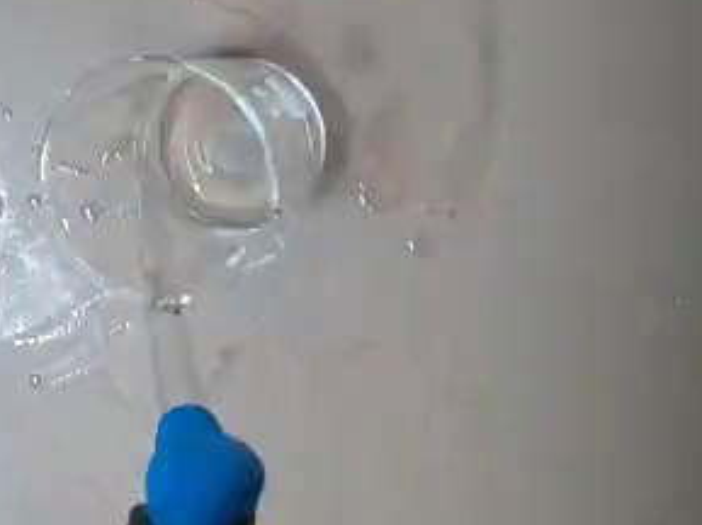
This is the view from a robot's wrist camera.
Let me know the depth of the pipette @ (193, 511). ~13.6cm
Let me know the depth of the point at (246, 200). ~45.3cm
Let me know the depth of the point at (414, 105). ~43.4cm
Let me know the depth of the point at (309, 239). ~45.5cm
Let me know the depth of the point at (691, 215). ~43.0cm
